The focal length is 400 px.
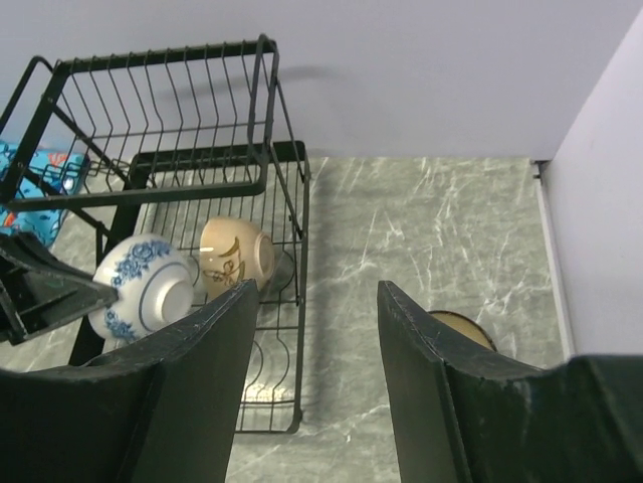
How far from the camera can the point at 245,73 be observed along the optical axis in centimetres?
53.5

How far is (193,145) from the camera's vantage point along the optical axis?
26.07 inches

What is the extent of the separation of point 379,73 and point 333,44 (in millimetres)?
73

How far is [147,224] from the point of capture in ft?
2.124

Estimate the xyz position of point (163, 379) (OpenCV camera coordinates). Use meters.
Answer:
(-0.029, 0.024, 0.068)

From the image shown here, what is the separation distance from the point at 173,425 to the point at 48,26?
630mm

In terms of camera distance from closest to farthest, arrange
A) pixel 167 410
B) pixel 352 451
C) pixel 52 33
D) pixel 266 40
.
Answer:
pixel 167 410
pixel 266 40
pixel 352 451
pixel 52 33

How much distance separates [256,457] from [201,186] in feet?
1.093

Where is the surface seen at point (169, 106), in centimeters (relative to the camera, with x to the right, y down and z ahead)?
(-24.5, -20.4, 60.1)

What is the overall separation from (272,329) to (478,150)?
420 millimetres

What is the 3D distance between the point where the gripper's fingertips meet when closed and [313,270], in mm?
429

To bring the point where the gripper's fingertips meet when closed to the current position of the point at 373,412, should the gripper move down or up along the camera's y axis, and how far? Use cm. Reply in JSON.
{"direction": "down", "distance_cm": 19.2}

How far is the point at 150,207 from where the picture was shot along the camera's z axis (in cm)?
66.6

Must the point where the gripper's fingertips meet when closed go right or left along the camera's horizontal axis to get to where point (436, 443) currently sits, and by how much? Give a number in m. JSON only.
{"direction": "right", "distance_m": 0.024}

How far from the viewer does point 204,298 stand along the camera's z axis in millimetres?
571

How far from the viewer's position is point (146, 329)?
0.386 m

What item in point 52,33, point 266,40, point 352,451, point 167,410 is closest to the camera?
point 167,410

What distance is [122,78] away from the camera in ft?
1.857

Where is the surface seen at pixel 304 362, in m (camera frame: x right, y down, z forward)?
(-0.032, 0.161, 0.518)

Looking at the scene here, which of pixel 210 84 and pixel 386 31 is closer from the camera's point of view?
pixel 386 31

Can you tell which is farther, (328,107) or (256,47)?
(328,107)

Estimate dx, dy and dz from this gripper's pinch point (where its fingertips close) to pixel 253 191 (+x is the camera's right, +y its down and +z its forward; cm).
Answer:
(-6.3, -6.2, 21.0)

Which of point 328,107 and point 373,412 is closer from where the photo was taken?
point 373,412

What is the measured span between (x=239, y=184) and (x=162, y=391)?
29.9cm

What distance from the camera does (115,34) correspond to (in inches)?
19.92

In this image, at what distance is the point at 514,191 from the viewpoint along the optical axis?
0.600m

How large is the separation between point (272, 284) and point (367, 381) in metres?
0.189
